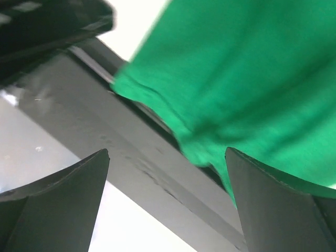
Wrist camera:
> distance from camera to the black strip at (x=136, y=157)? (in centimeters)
~23.5 cm
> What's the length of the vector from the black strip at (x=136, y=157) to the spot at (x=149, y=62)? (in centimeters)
~11.6 cm
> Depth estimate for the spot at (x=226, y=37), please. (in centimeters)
~14.0 cm
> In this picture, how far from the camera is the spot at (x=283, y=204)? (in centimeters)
~7.4 cm
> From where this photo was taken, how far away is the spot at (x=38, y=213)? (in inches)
~2.7 in
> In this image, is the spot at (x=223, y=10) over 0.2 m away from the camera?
No
